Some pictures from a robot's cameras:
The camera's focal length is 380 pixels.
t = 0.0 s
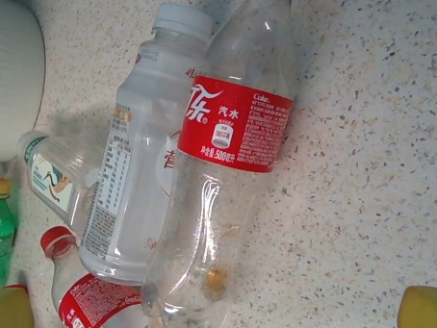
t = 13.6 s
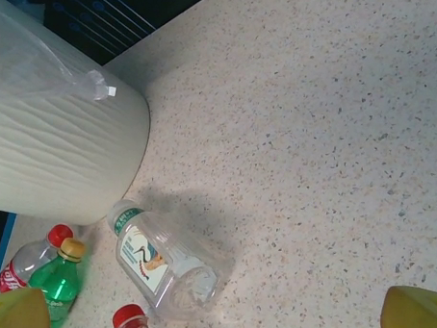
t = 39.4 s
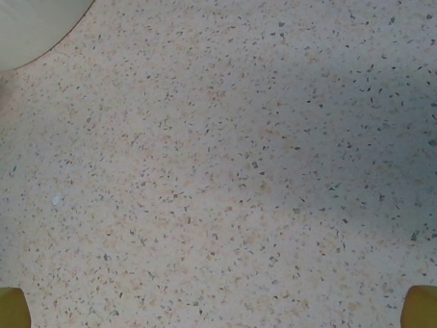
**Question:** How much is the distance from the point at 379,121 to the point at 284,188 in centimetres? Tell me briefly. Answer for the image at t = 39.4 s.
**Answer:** Roughly 6.8 cm in a straight line.

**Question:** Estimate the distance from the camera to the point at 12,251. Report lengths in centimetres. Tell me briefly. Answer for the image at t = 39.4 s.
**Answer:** Close to 29.9 cm.

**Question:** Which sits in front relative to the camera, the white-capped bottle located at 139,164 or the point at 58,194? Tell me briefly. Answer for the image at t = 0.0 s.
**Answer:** The white-capped bottle located at 139,164 sits closer.

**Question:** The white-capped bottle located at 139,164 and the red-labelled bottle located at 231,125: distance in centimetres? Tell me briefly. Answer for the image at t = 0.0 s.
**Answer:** 7.7 cm or so.

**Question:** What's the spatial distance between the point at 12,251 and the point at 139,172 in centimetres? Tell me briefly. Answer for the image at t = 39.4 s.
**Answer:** It's about 13.0 cm.

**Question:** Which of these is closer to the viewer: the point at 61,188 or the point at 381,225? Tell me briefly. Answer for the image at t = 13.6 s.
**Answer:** The point at 381,225 is closer.

